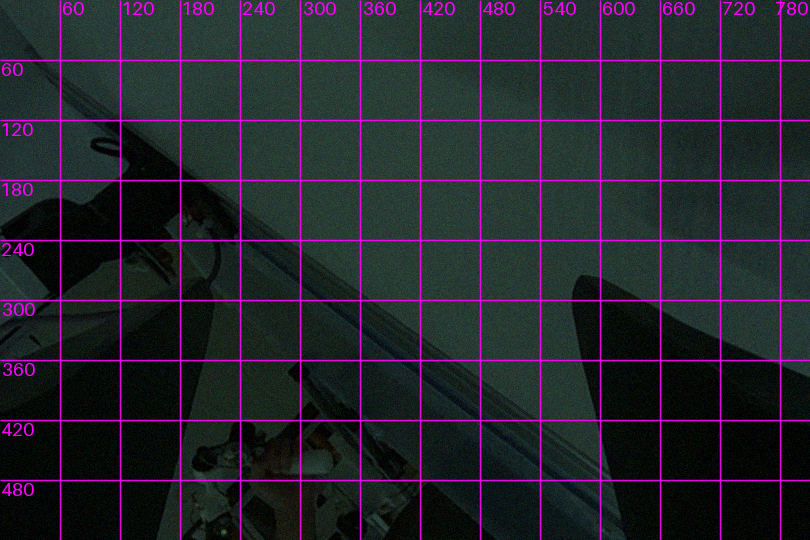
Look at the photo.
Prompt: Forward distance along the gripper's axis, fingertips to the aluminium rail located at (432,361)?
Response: Roughly 11.0 cm ahead of the tips.

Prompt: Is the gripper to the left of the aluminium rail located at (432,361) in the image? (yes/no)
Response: Yes

